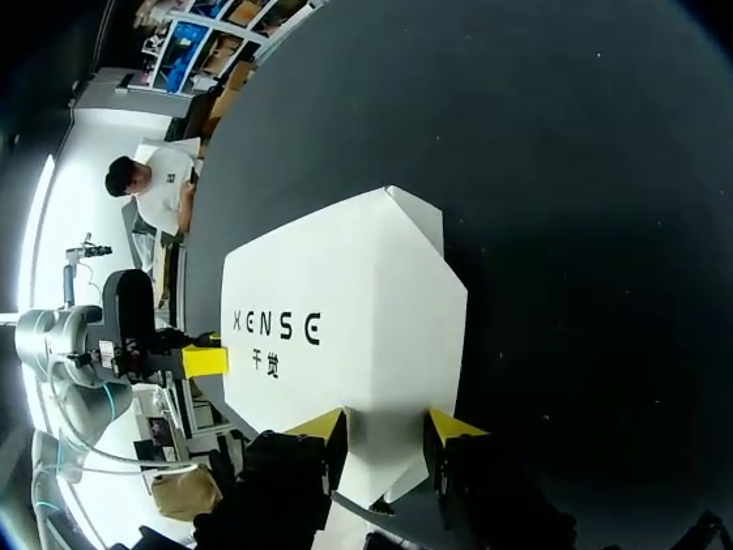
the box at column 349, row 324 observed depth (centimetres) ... 10.7
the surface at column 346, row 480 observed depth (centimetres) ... 10.2
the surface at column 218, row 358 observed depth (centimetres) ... 21.3
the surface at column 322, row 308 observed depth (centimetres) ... 12.0
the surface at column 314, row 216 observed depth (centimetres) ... 14.0
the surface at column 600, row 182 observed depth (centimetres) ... 8.2
